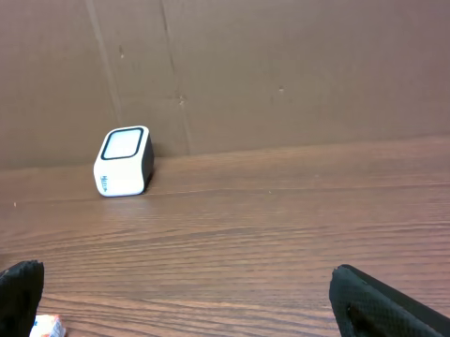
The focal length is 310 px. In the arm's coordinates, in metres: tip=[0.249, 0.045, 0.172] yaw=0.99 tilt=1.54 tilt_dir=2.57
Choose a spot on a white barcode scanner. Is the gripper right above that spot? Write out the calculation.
White barcode scanner: pixel (124, 167)
Where the gripper would land: below the picture
Gap right in the picture ≈ -0.135 m
Gap up in the picture ≈ 0.393 m
Picture right, in the arm's axes = (cos(yaw), sin(yaw)) = (cos(0.99), sin(0.99)) = (0.549, 0.836)
Picture up, in the arm's axes = (-sin(yaw), cos(yaw)) = (-0.836, 0.549)
Move = gap right · picture right + gap up · picture up = -0.135 · (0.549, 0.836) + 0.393 · (-0.836, 0.549) = (-0.403, 0.103) m
Goal = tip + move = (0.249, 0.045) + (-0.403, 0.103) = (-0.154, 0.148) m
Distance to move = √((-0.403)² + 0.103²) = 0.416 m
Lined up (within 0.02 m)? 0.416 ≥ 0.02, so no
